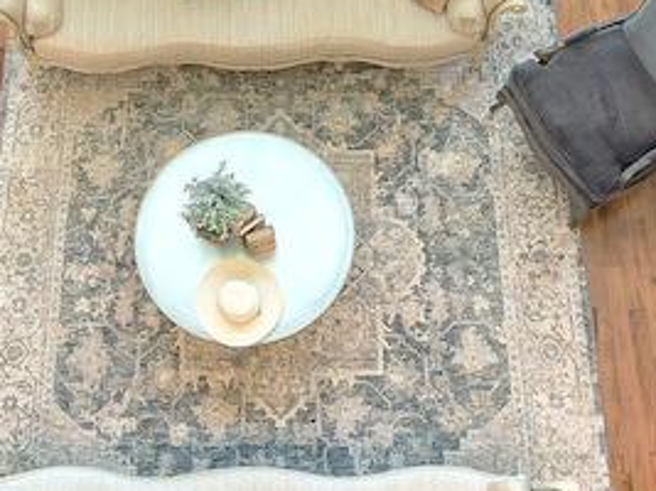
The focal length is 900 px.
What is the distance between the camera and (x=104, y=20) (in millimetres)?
3816

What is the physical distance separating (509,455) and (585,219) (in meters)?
1.10

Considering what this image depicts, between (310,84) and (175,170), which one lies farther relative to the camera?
(310,84)

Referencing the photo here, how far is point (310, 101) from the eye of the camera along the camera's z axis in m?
4.16

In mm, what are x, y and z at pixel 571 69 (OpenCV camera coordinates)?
(1017, -742, 3782)

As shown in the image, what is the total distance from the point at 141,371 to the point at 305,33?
63.0 inches

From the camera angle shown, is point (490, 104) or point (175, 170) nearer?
point (175, 170)

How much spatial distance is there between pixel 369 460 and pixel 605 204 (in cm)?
154

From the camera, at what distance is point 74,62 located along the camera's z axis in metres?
3.86

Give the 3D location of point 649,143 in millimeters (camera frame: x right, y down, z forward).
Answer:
(1288, -417, 3676)

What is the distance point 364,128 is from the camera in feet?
13.6

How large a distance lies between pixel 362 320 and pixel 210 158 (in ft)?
3.17

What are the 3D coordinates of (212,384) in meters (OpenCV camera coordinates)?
(-0.48, 0.57, 3.79)

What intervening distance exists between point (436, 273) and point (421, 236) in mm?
173

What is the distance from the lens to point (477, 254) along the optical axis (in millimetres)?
3993

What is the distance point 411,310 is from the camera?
12.8 feet

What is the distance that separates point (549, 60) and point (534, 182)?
23.3 inches

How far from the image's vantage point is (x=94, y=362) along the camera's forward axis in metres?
3.80

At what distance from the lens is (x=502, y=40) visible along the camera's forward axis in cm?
432

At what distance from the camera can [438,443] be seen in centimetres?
376
